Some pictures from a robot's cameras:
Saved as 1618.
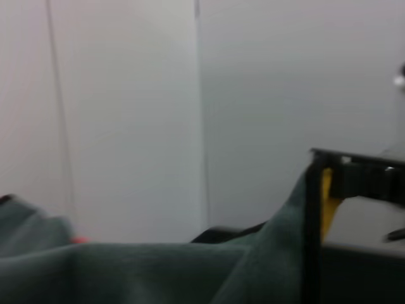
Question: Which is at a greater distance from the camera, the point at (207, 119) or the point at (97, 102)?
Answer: the point at (207, 119)

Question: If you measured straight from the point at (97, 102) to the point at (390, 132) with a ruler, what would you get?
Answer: ~0.537 m

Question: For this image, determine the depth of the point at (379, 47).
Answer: ~0.702 m

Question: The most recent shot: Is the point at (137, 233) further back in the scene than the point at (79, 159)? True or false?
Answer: true

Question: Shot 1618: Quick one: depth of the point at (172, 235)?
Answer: ~0.809 m

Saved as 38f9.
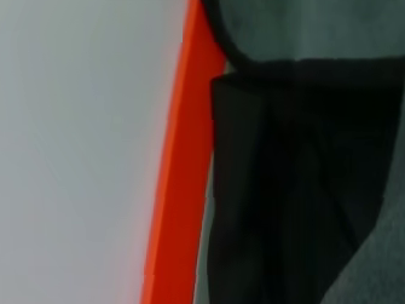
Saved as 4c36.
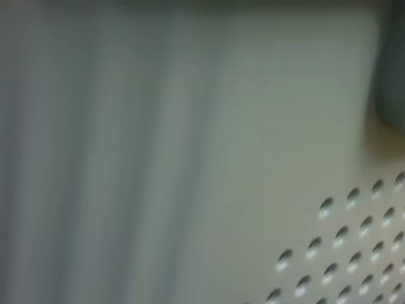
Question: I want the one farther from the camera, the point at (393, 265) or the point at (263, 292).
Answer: the point at (393, 265)

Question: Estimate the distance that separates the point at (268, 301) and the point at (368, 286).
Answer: ~0.047 m

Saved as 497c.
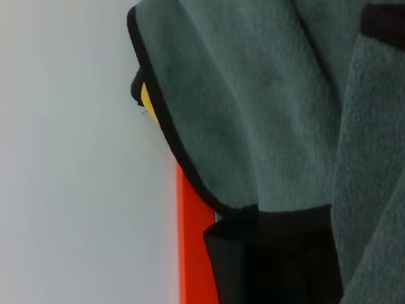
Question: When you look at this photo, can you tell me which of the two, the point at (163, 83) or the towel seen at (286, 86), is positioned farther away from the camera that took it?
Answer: the point at (163, 83)

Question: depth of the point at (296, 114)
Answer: ~0.241 m

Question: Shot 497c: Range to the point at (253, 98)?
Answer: ~0.261 m

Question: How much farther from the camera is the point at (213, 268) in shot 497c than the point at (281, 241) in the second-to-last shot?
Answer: 0.186 m

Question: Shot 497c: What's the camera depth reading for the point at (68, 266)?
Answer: ~0.312 m

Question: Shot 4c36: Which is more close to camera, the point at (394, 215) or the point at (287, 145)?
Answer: the point at (287, 145)

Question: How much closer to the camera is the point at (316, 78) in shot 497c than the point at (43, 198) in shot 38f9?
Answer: 0.079 m

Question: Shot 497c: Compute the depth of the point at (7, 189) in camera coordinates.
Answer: ~0.317 m

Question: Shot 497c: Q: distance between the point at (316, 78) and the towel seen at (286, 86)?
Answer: ~0.017 m

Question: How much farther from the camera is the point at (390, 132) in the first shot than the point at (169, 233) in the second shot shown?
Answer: 0.401 m

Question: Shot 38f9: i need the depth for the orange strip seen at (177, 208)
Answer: ~0.334 m

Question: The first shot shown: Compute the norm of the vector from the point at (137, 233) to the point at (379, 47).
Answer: ~0.553 m

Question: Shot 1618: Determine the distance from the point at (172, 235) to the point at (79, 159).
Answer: ~0.324 m

